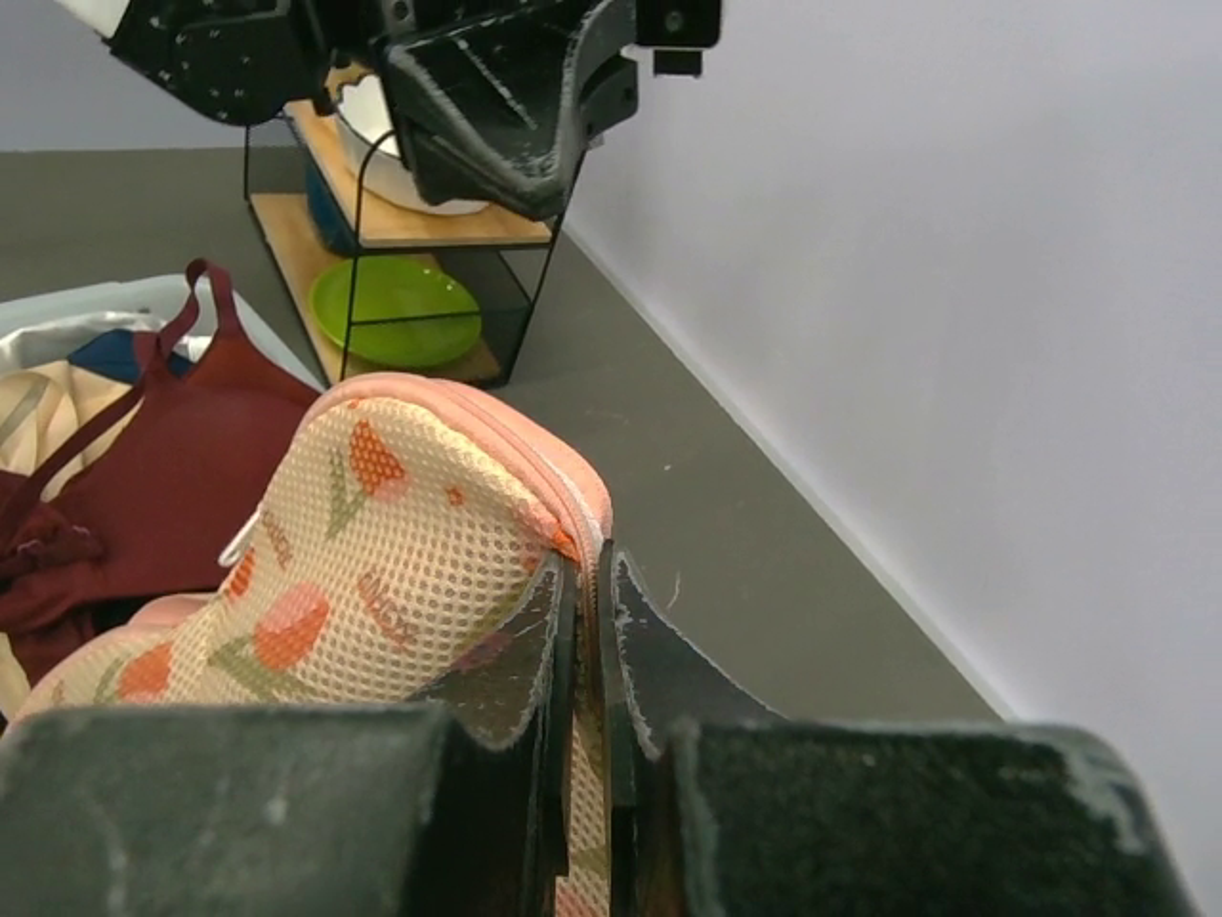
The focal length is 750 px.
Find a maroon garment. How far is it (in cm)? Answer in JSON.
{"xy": [142, 524], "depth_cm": 36.7}
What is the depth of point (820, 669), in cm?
61.3
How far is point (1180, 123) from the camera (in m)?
0.478
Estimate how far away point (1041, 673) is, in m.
0.642
